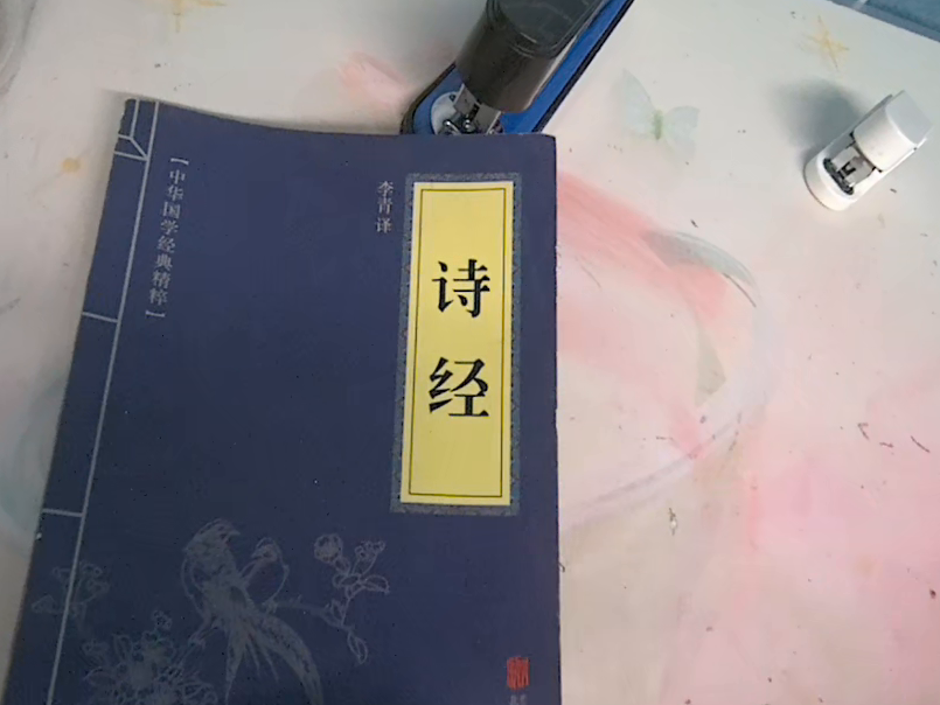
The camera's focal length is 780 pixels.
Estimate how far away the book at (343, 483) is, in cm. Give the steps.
True span ≈ 12.6 cm
Edge pixels: (47, 483), (556, 483)
Span in the image = 556 − 47 = 509 px
Depth = focal length × true span / span in the image = 780 × 12.6 / 509 = 19.3 cm
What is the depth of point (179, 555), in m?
0.191
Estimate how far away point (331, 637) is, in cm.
19.5
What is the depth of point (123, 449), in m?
0.195
